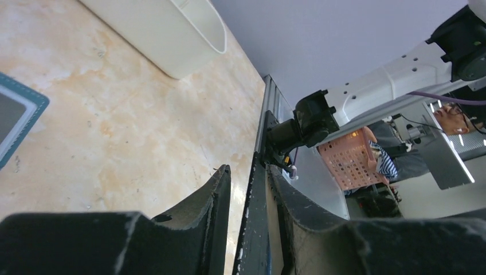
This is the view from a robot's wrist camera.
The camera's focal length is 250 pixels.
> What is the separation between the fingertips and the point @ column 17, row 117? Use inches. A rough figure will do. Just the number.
6
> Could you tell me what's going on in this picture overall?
The view looks over a light wood-coloured tabletop with a white object at its top edge and a flat grey item at the left. Black gripper fingers come up from the bottom, and a black-and-white robot arm reaches in from the right. Beyond the table there are a basket and other items in the background.
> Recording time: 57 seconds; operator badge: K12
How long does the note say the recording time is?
57 seconds
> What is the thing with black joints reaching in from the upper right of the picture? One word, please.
Arm
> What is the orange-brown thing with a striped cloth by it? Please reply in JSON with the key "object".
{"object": "basket"}
